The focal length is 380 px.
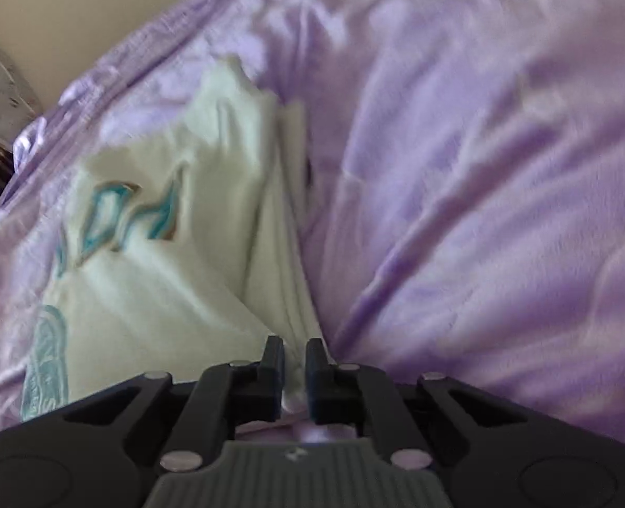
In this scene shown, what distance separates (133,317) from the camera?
182 millimetres

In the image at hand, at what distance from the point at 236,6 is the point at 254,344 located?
2.086 feet

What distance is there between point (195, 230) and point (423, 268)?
0.424 feet

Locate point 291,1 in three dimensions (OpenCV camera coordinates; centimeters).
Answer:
(-2.3, -32.1, 42.1)

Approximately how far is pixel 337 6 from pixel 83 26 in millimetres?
1737

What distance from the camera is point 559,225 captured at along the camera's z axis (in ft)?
0.306

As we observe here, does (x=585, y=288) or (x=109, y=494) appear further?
(x=585, y=288)

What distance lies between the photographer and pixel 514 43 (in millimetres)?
145

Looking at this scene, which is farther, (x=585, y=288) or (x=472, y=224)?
(x=472, y=224)

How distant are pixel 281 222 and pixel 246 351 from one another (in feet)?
0.231

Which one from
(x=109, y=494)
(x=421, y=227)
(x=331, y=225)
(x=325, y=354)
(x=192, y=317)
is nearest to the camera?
(x=109, y=494)

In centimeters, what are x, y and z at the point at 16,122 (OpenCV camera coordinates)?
(-148.4, -66.9, 146.9)

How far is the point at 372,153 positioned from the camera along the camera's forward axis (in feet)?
0.636

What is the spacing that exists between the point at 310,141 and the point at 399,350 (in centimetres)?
17.2

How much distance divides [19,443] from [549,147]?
15.7cm

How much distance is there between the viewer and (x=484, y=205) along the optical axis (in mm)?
115

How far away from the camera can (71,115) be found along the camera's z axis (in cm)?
63.4

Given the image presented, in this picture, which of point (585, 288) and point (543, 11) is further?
point (543, 11)

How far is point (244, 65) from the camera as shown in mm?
352

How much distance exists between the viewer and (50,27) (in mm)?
1324

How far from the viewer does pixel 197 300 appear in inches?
6.51

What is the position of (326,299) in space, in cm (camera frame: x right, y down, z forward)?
(0.5, 1.8, 15.2)

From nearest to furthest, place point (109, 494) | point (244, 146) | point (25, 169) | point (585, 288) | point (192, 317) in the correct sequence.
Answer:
point (109, 494) < point (585, 288) < point (192, 317) < point (244, 146) < point (25, 169)
